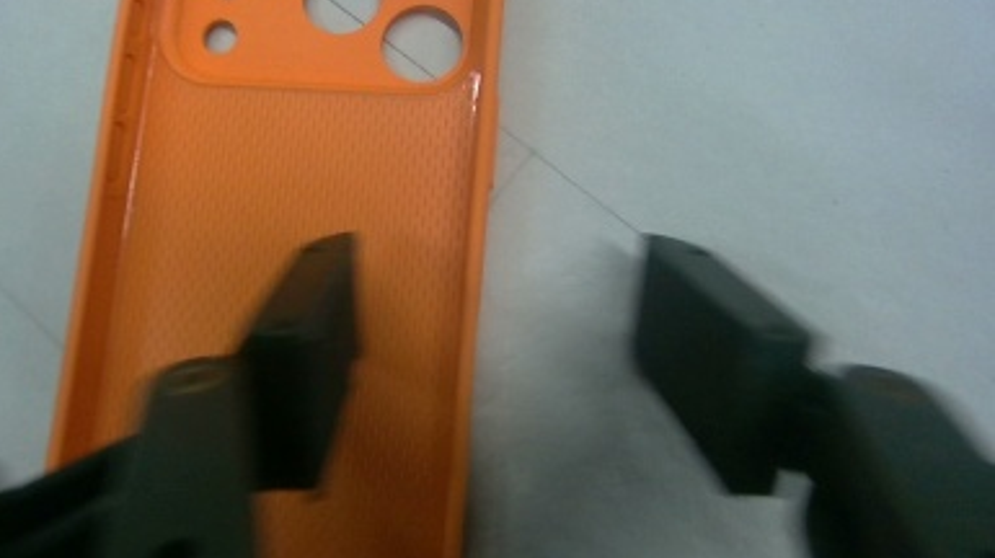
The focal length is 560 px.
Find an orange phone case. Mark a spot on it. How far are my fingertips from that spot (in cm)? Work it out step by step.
Where the fingertips would meet: pixel (490, 282), depth ≈ 11.2 cm
Orange phone case: pixel (275, 145), depth ≈ 11.7 cm
Forward = object depth - fingertip depth = 11.7 - 11.2 = 0.5 cm
Right of the fingertips ≈ -4.4 cm
Down from the fingertips ≈ -2.8 cm
Distance = √(forward² + right² + down²) = √(0.5² + (-4.4)² + (-2.8)²) = 5.2 cm
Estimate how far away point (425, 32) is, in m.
0.120
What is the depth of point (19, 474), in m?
0.112
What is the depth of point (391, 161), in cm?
11.5
